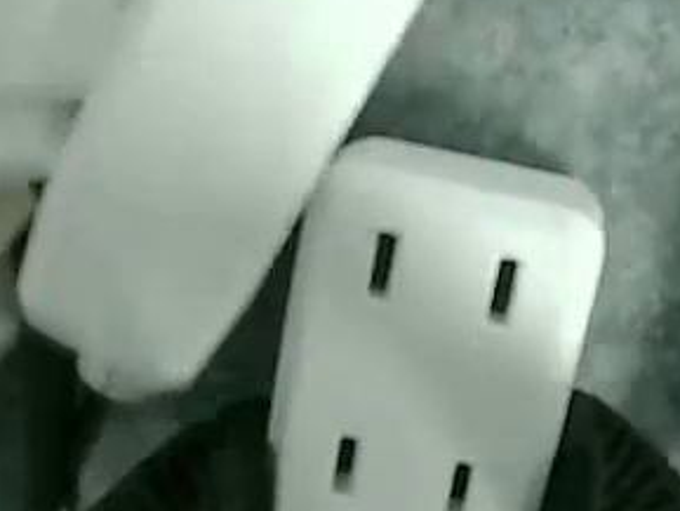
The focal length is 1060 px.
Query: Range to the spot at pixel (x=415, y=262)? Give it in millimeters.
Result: 104
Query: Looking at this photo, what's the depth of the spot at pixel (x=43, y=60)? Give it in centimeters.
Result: 10.3
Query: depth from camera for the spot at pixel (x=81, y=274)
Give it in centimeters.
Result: 10.5
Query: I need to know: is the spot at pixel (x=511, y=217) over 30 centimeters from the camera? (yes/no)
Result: No.
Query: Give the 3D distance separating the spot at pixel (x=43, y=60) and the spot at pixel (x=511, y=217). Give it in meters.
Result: 0.047
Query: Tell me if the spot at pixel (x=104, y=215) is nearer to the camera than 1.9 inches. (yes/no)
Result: No.
